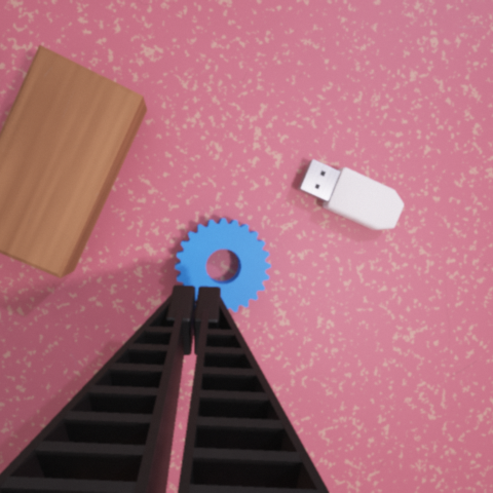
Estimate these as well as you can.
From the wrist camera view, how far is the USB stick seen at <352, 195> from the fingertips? About 7.1 cm straight-line.
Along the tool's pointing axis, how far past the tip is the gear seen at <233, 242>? 2.7 cm or so.
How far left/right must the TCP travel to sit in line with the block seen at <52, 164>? From here, 4.5 cm to the left.
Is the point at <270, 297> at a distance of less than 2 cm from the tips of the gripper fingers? No.
